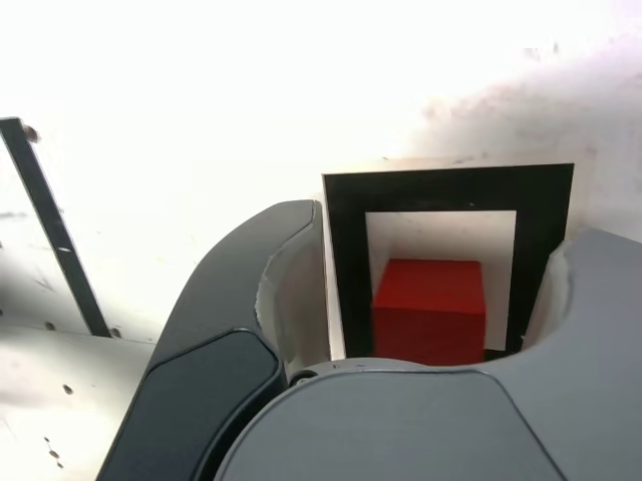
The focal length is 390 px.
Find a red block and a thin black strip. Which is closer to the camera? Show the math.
Red block: pixel (428, 308), depth ~ 14.5 cm
Thin black strip: pixel (16, 142), depth ~ 22.3 cm
Compare the depths: 14.5 < 22.3
Closer: red block
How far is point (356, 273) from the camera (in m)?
0.191
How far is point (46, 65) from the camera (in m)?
0.195
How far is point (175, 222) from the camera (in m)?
0.212
